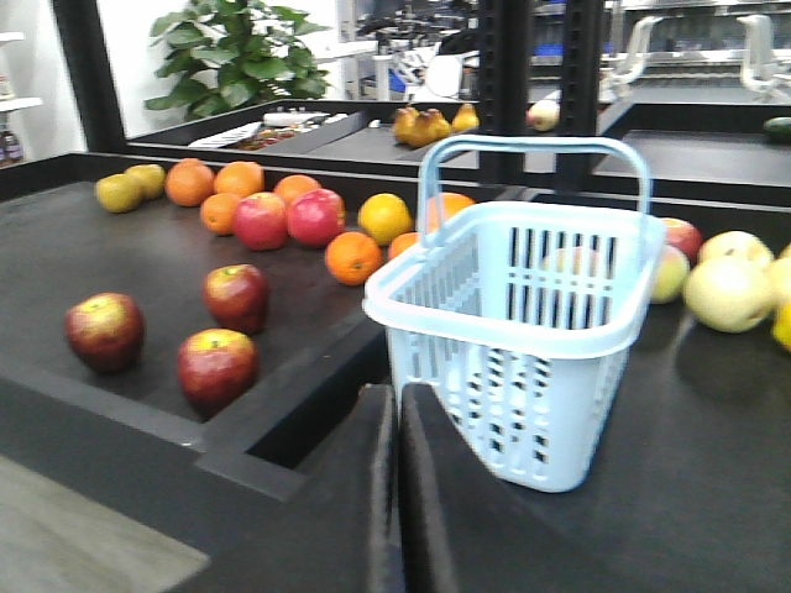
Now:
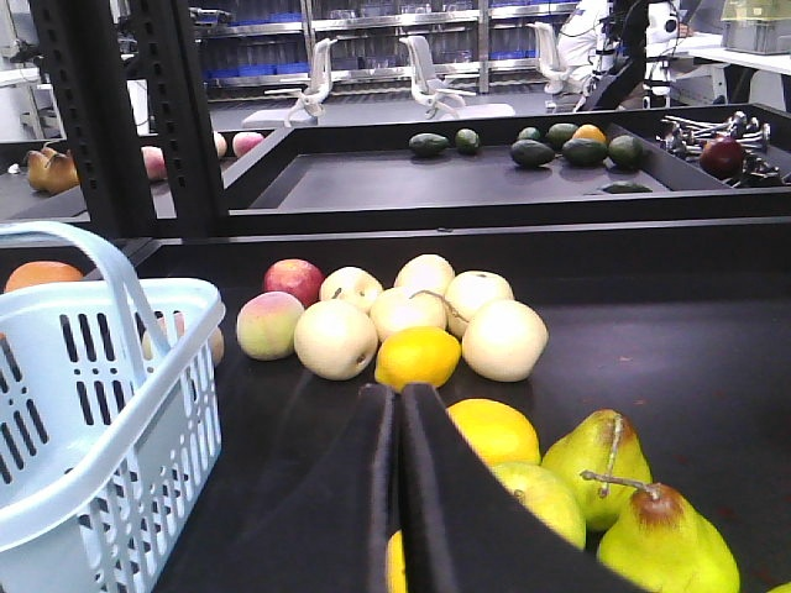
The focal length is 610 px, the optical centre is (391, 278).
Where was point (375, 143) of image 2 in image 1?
[719, 124]
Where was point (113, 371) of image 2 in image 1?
[541, 279]
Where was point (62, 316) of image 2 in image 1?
[514, 229]
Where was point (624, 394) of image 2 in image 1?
out of view
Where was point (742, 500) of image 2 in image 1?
out of view
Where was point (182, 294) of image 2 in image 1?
[622, 223]
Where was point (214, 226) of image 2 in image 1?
[583, 182]
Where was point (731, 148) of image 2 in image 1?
out of view
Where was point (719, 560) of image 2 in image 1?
out of view
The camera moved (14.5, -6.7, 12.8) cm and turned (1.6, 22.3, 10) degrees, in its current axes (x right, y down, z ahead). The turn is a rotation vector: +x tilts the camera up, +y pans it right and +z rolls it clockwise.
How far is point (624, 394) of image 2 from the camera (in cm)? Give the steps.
Match in image 1: out of view, so can't triangulate
Depth ≈ 58.4 cm
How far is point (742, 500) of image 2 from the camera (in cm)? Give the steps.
Match in image 1: out of view, so can't triangulate
Depth ≈ 45.6 cm
